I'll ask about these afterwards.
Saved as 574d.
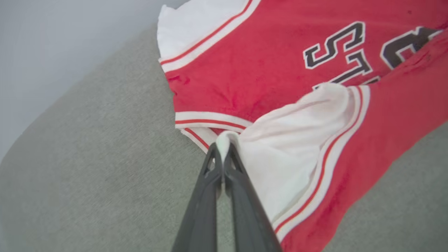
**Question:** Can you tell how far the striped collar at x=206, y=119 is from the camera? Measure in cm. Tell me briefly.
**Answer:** Roughly 20.8 centimeters.

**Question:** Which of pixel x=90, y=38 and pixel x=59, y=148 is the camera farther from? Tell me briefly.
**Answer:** Pixel x=90, y=38 is further.

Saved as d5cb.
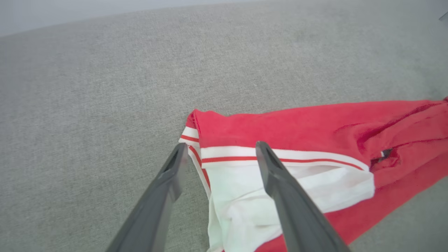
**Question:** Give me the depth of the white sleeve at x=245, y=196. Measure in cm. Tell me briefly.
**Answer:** Depth: 15.2 centimeters.

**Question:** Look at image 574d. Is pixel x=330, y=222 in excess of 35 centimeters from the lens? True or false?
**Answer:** false

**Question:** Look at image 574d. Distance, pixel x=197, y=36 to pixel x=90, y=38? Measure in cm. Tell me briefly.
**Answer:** ~23.7 centimeters

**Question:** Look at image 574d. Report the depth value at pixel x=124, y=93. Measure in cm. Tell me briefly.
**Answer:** That's 25.3 centimeters.

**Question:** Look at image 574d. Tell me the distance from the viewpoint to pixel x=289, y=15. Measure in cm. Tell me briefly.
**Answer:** Looks like 24.1 centimeters.

